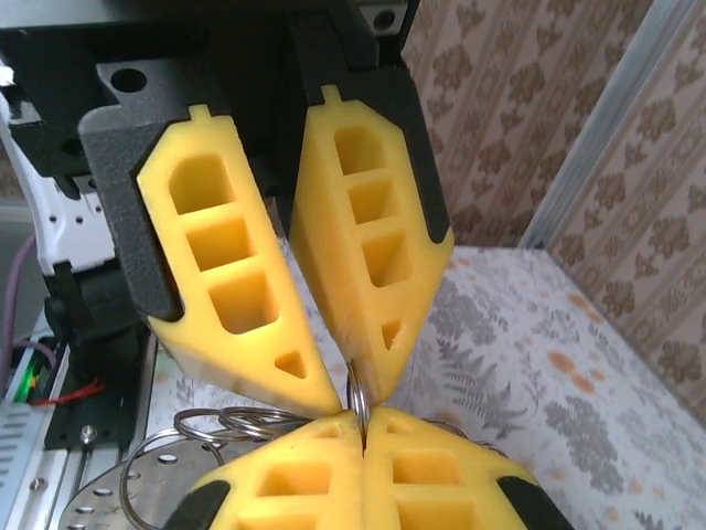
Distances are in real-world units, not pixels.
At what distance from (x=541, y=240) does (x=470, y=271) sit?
10.50 inches

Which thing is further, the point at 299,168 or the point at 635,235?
the point at 635,235

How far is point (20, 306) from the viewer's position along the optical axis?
49.7 cm

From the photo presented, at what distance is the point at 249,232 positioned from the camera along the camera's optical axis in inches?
3.22

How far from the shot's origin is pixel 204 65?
89 millimetres

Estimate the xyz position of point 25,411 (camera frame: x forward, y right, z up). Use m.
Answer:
(0.405, -0.315, -0.140)

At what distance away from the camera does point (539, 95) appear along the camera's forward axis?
734 millimetres

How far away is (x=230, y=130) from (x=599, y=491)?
565mm

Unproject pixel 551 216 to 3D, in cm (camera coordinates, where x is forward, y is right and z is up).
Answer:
(89.6, 40.7, 10.0)

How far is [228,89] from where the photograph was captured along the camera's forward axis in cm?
10.3

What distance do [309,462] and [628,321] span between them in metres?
0.835

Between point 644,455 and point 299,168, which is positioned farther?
point 644,455

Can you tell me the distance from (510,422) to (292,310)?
20.36 inches

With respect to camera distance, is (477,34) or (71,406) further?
(477,34)

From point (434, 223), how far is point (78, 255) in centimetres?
36.3

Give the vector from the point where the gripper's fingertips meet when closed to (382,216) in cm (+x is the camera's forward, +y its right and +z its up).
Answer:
(0.6, 0.5, 4.7)

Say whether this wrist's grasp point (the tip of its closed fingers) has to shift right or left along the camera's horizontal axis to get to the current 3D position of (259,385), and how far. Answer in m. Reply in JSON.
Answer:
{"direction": "left", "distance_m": 0.019}

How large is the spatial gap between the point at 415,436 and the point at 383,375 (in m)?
0.015

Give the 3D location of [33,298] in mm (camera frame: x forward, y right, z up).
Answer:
(509, -386, -41)

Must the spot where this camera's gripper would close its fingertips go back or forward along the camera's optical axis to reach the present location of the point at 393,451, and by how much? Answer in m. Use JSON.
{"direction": "back", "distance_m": 0.022}

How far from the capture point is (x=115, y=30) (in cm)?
8.3

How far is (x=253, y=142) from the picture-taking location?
0.391 feet

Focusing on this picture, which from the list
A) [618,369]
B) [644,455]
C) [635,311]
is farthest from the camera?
[635,311]

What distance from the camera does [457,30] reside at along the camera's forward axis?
25.00 inches

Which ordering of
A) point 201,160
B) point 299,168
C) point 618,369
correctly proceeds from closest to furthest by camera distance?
point 201,160 → point 299,168 → point 618,369

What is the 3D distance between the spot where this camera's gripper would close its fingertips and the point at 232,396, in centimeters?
41.2

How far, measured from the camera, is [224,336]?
0.078 meters
